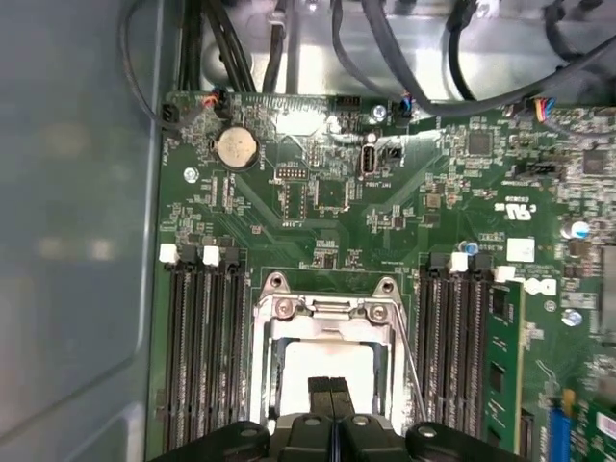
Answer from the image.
distance camera the motherboard socket at column 326, row 309
Give it in centimetres. No need to be exact. Leave out the unit.
Answer: 19
Find the distance between pixel column 59, row 62 and the camera. Give it in centimetres. No need to be exact. Leave out the unit.
Answer: 12
How far back from the lens is pixel column 31, row 121 (centimetres)? No need to be exact. Leave out the unit.
Answer: 11
Tell me how far into the scene pixel column 273, row 392 sits, measured from the camera. Give it in centimetres. No need to be exact. Leave out the unit.
Answer: 19
Depth of pixel column 383, row 38 from the viewer (centimetres)? No need to be exact. Leave out the unit.
Answer: 14
